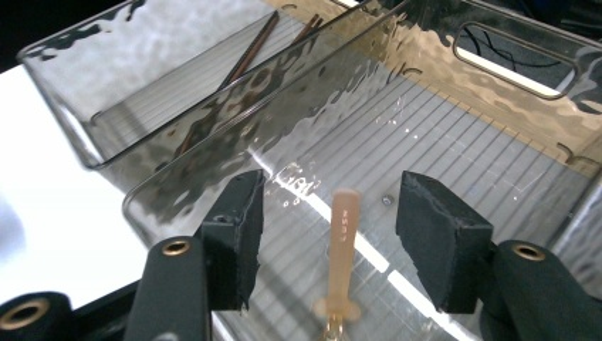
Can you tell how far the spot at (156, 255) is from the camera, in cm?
Approximately 7 cm.
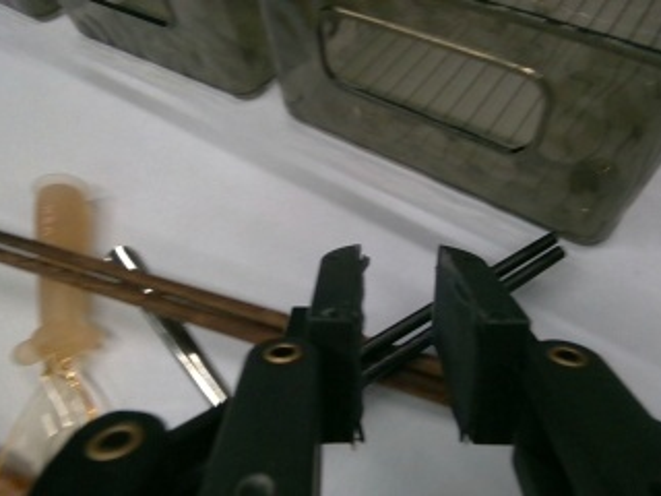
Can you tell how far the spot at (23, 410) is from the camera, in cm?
Approximately 16 cm.
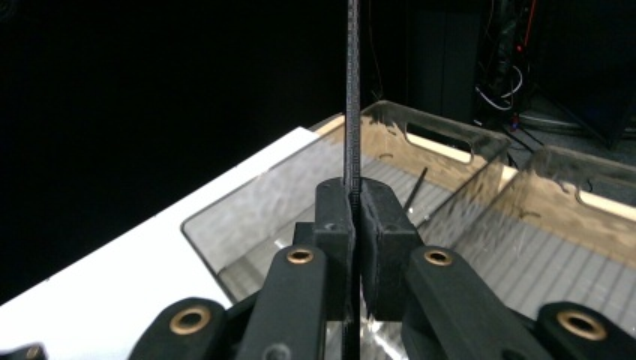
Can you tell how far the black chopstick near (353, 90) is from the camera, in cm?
Approximately 10 cm.
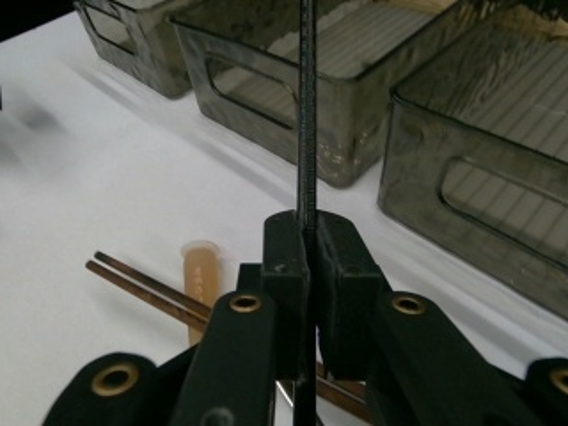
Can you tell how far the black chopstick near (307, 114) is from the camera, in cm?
Approximately 10 cm.
